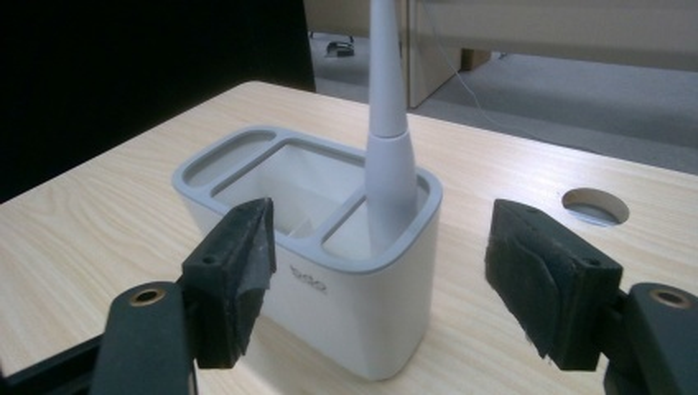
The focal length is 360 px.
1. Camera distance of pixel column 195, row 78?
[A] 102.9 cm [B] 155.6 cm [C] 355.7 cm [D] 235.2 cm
[A] 102.9 cm
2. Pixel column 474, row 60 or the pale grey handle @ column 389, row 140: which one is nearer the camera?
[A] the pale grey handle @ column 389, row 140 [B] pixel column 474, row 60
[A] the pale grey handle @ column 389, row 140
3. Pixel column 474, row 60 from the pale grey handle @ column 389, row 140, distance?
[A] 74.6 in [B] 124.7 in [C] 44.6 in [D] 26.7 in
[A] 74.6 in
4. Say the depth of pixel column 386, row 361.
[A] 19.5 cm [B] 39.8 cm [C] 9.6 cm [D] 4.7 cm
[A] 19.5 cm
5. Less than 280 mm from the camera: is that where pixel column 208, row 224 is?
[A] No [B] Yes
[B] Yes
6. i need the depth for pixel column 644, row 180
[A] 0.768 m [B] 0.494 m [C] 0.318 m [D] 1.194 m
[C] 0.318 m
